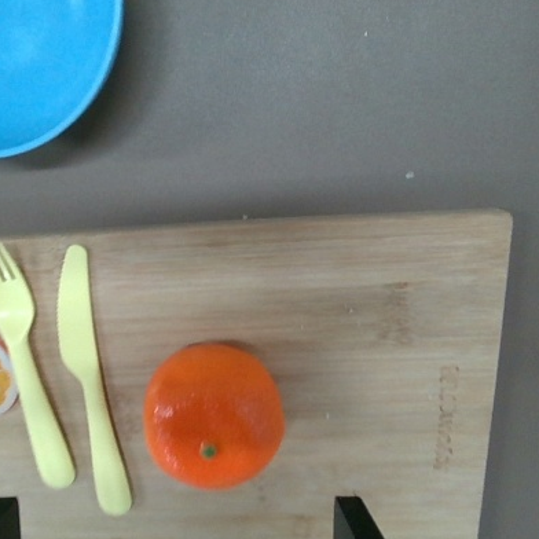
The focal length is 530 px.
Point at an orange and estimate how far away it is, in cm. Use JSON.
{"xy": [212, 404], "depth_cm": 25.9}
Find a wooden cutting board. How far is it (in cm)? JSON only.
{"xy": [370, 314], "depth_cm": 29.1}
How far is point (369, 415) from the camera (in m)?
0.310
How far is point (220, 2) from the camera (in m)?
0.260
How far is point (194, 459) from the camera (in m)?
0.263
